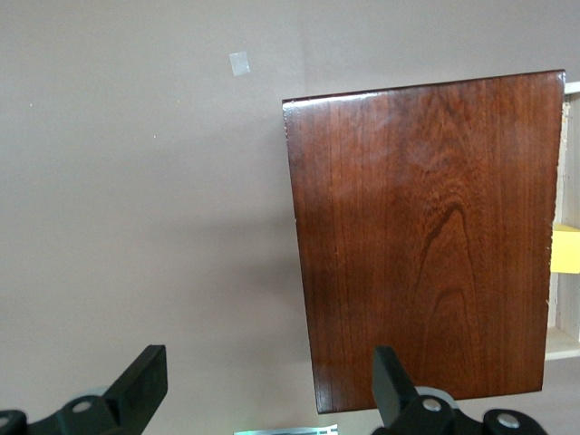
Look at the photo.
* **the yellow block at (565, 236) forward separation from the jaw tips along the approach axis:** 22.5 cm
